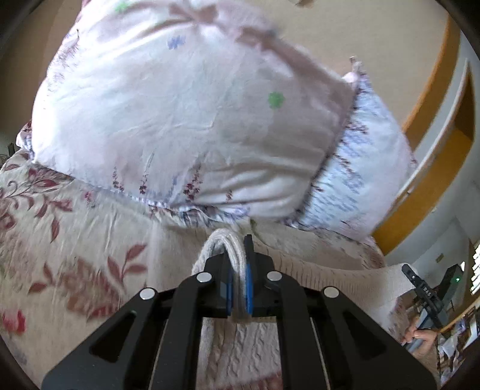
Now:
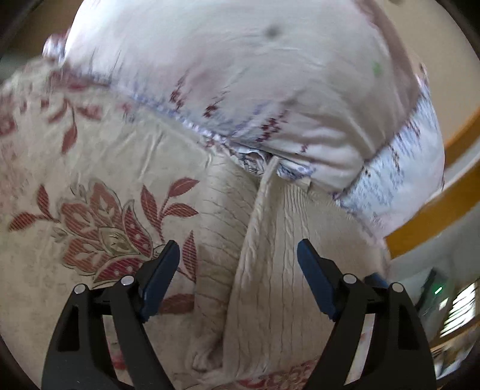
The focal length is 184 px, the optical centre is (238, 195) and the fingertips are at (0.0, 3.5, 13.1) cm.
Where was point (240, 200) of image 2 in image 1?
[173, 254]
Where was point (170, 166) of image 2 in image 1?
[125, 237]
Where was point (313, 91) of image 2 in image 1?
[212, 151]
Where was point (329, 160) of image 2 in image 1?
[258, 197]
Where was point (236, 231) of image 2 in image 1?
[173, 278]
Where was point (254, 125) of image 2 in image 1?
[178, 192]
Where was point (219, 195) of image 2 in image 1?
[156, 254]
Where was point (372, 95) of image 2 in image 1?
[278, 127]
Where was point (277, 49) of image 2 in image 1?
[169, 130]
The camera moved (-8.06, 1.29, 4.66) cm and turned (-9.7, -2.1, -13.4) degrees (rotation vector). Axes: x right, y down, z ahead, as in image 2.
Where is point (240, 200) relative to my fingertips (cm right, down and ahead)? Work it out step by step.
In image 1: (173, 254)
Lens distortion: too large to triangulate
Estimated depth ≈ 18.2 cm
Right of the camera = (x − centre x) × depth / focal length = (240 − 238) × 18.2 / 184 = 0.2 cm
Down from the camera = (y − centre y) × depth / focal length = (200 − 195) × 18.2 / 184 = 0.5 cm
Offset = (right, down, depth) − fingertips = (0.2, 0.5, 18.2) − (0.0, 3.5, 13.1) = (0.2, -3.0, 5.1) cm
Between the fingers? no
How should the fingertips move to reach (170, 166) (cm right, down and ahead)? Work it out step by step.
In image 1: (125, 237)
Lens distortion: too large to triangulate
Estimated depth ≈ 16.4 cm
Right of the camera ≈ -6.5 cm
Down from the camera ≈ -2.8 cm
Offset = (right, down, depth) − fingertips = (-6.5, -2.8, 16.4) − (0.0, 3.5, 13.1) = (-6.5, -6.3, 3.3) cm
Between the fingers? no
